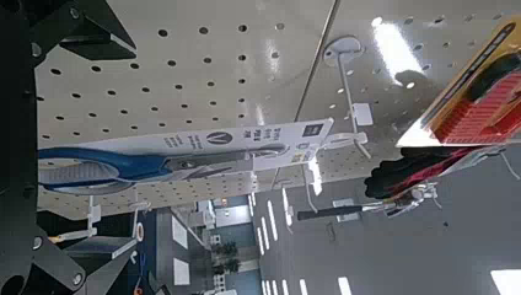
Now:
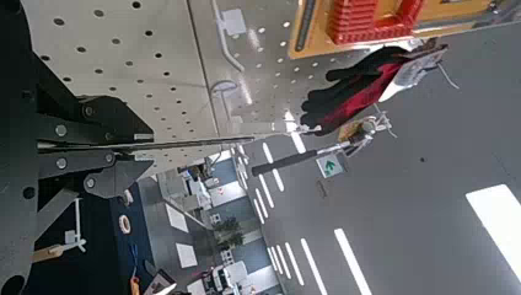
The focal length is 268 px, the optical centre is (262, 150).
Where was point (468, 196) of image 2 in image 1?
[494, 272]
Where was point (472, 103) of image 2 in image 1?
[506, 178]
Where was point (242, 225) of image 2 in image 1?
[241, 252]
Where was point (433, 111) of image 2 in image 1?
[462, 177]
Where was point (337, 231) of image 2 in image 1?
[341, 280]
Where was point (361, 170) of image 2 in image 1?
[377, 221]
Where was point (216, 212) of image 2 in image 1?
[218, 233]
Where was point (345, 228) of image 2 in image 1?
[349, 277]
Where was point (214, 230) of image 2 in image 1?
[212, 251]
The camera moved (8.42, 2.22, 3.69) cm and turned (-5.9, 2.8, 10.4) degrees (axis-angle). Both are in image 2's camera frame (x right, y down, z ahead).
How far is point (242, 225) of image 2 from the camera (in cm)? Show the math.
In image 1: (241, 252)
Lens distortion: small
Without the rotation = (241, 252) rotated by (5.9, -2.8, -10.4) degrees = (245, 225)
Disparity in x = 245 - 242 = 3 px, too small to triangulate
Estimated depth: about 789.0 cm
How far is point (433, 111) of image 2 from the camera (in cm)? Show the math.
In image 1: (462, 177)
Lens distortion: small
Without the rotation = (462, 177) rotated by (5.9, -2.8, -10.4) degrees = (442, 115)
Disparity in x = 442 - 433 = 9 px, too small to triangulate
Estimated depth: about 159.3 cm
